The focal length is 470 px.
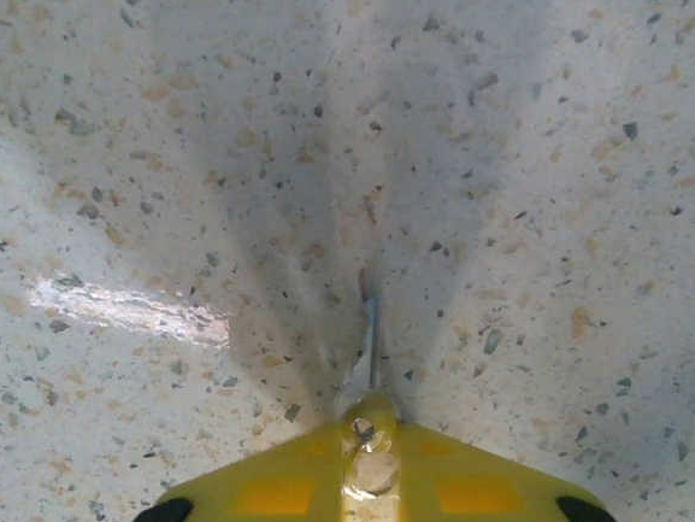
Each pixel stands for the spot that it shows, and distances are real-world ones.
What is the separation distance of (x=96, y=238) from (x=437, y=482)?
71 millimetres

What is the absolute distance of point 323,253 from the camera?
8.5 centimetres

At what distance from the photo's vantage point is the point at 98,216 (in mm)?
85

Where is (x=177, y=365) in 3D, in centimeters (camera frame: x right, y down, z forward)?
(-3.3, 2.0, 9.2)

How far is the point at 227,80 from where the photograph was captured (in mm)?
78

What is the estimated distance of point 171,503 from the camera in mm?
63

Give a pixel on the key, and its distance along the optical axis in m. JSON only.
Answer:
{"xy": [369, 341], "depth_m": 0.089}

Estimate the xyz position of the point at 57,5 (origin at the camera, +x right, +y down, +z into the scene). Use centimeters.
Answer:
(-4.6, -4.0, 7.6)

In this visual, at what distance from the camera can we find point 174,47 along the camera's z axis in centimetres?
7.7

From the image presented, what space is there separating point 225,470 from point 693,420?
0.091m

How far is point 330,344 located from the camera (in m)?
0.089

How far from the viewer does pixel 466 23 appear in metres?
0.075

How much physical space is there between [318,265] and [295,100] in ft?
0.093

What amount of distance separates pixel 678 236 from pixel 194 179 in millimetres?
86

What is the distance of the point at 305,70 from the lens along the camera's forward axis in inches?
3.05
